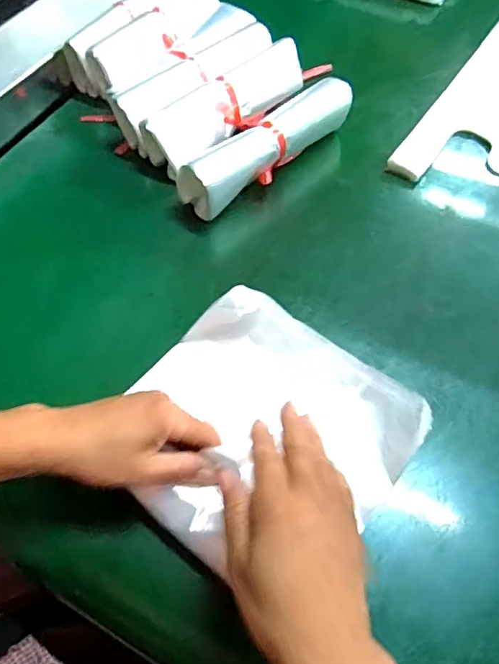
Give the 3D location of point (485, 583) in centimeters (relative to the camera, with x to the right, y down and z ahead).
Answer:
(16.0, 17.0, 34.9)

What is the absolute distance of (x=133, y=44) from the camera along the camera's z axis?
58.8 centimetres

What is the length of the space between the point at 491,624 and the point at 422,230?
0.339 metres

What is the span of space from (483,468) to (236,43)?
50.2 centimetres

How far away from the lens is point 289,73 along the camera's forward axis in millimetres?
585

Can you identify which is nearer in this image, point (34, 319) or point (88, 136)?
point (34, 319)

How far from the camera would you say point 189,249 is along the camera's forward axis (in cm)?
50.1

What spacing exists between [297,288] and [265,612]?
0.284 m

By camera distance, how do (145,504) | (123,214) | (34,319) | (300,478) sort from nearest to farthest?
(300,478) → (145,504) → (34,319) → (123,214)

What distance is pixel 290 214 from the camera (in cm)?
52.5

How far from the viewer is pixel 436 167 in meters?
0.550

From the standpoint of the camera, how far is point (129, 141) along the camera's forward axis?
56.0 cm

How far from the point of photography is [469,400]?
417mm

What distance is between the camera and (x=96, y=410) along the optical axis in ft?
1.097

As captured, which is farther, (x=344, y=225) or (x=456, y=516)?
(x=344, y=225)

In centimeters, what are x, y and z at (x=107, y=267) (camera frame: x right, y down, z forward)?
(-13.8, -6.3, 49.8)

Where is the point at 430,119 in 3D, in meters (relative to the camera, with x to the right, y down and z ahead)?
(0.202, -0.237, 0.579)

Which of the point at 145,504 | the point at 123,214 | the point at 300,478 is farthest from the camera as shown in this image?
the point at 123,214

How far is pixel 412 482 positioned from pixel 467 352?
0.127 m

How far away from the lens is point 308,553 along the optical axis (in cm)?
26.8

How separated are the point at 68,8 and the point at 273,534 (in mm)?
611

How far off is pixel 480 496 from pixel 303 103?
40.0cm
